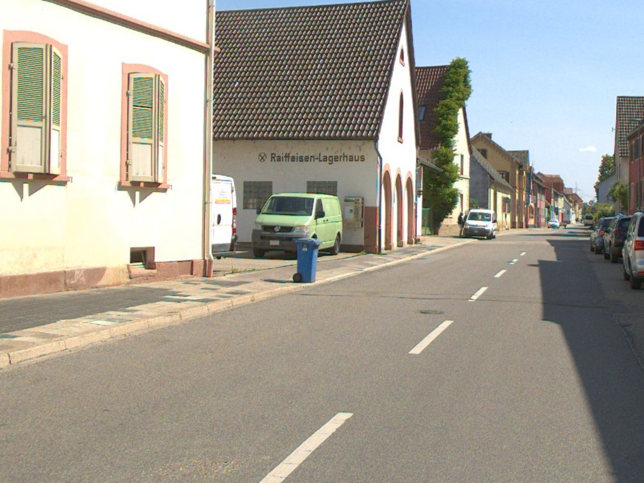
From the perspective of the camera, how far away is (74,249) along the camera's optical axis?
15100mm

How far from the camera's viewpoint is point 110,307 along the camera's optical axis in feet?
43.2

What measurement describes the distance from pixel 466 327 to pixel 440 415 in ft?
17.8

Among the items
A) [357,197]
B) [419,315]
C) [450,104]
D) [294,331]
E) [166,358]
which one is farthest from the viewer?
[450,104]

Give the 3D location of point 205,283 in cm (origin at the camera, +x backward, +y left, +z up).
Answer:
(-1755, 223, -77)

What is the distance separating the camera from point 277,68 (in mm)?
36436

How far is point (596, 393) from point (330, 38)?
3058cm

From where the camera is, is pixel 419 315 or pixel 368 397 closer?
pixel 368 397

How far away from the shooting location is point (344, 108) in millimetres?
33074

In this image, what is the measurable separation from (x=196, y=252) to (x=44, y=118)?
5.25 m

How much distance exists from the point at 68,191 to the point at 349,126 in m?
18.3

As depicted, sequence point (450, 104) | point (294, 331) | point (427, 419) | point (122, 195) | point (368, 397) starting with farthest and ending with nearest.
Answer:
point (450, 104) > point (122, 195) > point (294, 331) > point (368, 397) > point (427, 419)

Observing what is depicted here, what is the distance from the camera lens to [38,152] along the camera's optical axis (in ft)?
45.8

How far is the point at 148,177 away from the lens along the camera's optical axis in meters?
16.6

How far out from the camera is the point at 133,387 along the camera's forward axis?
7.98m

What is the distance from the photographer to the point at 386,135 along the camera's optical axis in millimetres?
34009

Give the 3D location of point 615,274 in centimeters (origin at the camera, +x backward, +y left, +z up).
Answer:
(-2365, -787, -86)

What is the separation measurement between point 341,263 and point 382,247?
8.88 metres

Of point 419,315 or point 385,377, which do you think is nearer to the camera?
point 385,377

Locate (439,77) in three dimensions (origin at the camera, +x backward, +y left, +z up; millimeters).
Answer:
(-60572, -8015, 10620)

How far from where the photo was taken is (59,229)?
48.4ft

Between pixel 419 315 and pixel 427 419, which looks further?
pixel 419 315

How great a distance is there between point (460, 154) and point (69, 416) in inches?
2257
